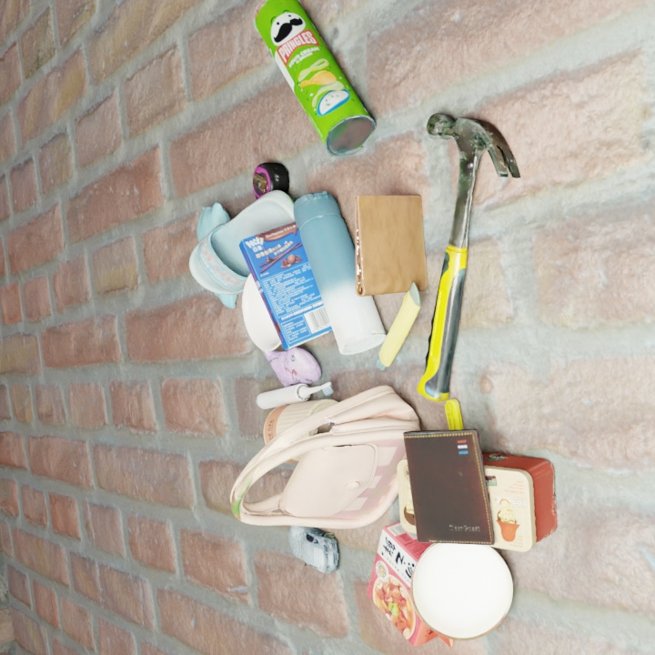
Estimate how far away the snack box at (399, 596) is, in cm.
103.9
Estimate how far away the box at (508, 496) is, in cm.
91.3
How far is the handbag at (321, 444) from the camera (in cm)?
101.0
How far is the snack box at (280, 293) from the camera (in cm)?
111.9
